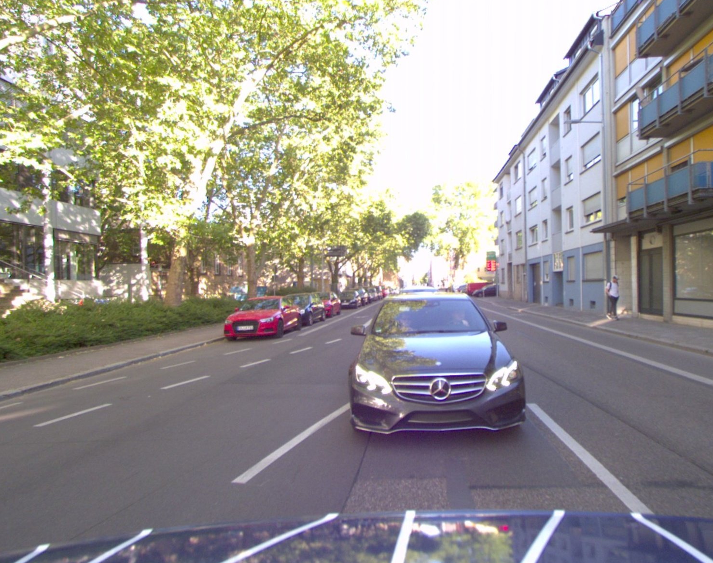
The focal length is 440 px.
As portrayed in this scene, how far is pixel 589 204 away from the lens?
2089 cm

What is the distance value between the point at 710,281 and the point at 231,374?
15199mm

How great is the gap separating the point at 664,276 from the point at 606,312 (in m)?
4.25

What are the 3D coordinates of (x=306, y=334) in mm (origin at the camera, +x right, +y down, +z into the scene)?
(-1703, 1995, 16780)

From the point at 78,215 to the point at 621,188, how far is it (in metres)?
31.5

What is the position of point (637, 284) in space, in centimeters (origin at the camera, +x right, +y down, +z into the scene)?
(1111, 12, 1589)

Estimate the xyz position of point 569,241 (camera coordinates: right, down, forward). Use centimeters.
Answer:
(1221, -227, 2352)

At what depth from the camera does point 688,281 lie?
44.4 feet

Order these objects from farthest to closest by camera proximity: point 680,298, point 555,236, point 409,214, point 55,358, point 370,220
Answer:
1. point 409,214
2. point 370,220
3. point 555,236
4. point 680,298
5. point 55,358

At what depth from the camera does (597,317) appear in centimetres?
1810

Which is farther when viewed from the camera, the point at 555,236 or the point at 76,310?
the point at 555,236

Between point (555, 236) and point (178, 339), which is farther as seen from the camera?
point (555, 236)

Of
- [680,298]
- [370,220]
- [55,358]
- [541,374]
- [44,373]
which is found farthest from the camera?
[370,220]

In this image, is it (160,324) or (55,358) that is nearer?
(55,358)

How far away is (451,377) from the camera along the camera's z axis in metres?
4.15

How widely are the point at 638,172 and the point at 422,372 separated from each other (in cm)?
1648

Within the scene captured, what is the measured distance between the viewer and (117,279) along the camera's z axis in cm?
4217

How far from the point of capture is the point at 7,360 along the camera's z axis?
10456mm

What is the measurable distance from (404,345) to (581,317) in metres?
16.4

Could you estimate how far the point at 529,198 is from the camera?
32.5m

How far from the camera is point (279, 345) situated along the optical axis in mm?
13845

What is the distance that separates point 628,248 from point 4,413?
2018cm

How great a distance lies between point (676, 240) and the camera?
13524 mm
